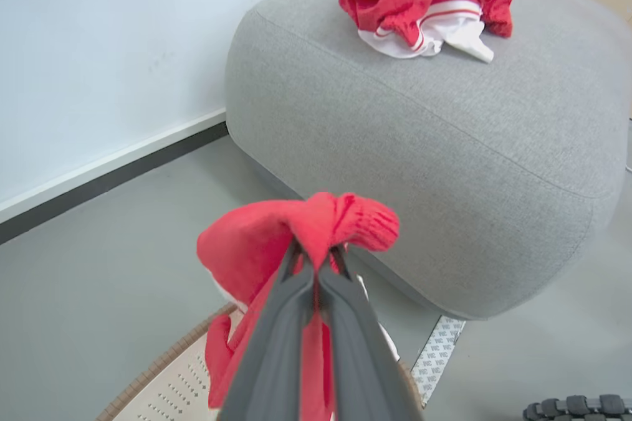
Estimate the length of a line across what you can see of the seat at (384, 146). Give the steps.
Physical span ~ 54.0 cm
Edges: (239, 146), (626, 146)
Apparent span = 626 - 239 = 387 px
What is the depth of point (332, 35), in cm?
40.1
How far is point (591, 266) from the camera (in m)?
0.655
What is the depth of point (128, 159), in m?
0.596
